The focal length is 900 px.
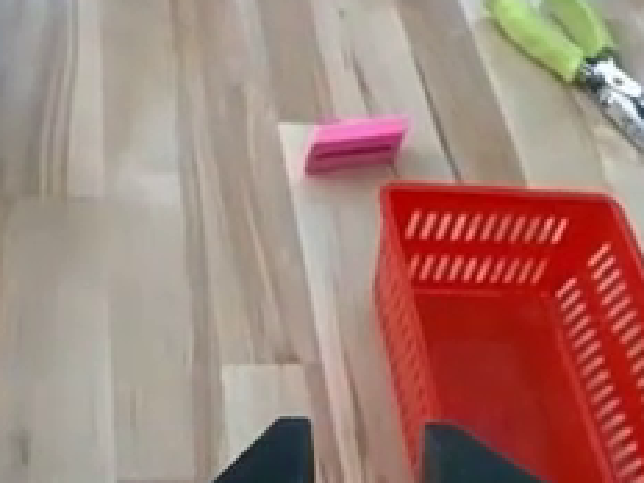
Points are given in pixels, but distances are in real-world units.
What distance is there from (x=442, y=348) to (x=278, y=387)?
79 millimetres

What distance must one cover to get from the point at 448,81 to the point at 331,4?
0.277 ft

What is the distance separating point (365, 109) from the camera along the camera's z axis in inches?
19.39

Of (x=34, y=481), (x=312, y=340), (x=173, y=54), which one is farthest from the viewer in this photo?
(x=173, y=54)

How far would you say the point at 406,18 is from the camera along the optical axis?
55.3cm

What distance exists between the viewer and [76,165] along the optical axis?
1.366ft

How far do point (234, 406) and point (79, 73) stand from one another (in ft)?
0.653

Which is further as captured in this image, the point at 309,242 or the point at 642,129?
the point at 642,129

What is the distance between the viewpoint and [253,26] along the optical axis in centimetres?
51.4

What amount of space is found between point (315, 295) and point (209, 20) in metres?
0.188

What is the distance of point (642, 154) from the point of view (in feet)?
1.729

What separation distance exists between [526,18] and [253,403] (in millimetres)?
319

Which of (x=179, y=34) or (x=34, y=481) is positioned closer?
(x=34, y=481)

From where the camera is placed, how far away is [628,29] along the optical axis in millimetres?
606

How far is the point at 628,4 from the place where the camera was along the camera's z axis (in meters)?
0.625

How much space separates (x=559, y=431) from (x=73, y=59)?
0.973 ft

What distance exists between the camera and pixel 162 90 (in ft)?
1.518

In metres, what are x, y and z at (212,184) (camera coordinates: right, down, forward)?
(-0.052, -0.026, 0.430)

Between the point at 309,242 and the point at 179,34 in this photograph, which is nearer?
the point at 309,242

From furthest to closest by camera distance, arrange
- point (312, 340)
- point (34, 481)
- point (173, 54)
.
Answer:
point (173, 54) > point (312, 340) > point (34, 481)

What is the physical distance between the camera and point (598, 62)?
55.0cm

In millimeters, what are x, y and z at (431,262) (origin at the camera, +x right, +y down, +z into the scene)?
(49, 10, 407)

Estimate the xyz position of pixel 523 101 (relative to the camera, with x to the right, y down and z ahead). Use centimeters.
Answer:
(11.5, -8.0, 53.0)
